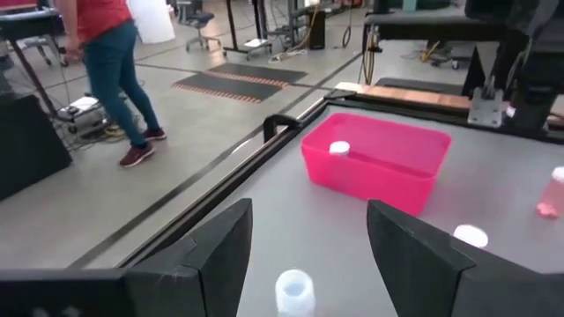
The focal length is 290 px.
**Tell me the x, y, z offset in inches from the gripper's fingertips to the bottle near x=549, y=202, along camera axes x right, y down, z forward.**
(12.2, 1.2, 9.1)

